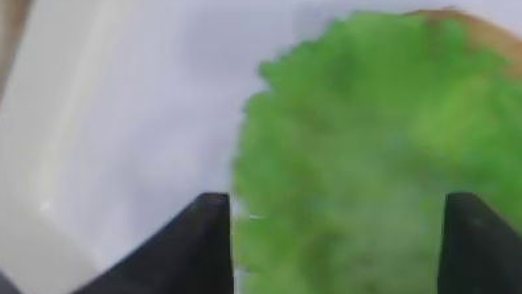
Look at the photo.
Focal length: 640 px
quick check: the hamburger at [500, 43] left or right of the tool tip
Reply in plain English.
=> It's right for the hamburger at [500, 43].
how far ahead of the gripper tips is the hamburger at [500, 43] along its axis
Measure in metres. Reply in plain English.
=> Something like 0.062 m.
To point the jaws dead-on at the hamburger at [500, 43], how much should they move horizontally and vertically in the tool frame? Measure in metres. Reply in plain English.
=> It's 0.044 m right and 0.021 m up.
